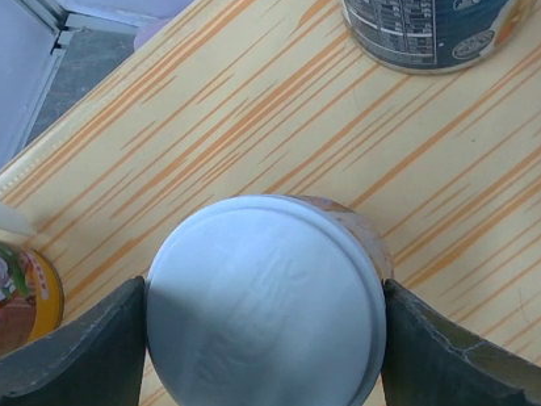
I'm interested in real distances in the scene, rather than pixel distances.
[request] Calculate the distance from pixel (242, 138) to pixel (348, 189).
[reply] 5.8 centimeters
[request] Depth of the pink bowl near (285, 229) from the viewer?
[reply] No pink bowl visible
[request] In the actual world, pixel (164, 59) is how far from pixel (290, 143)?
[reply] 8.2 centimeters
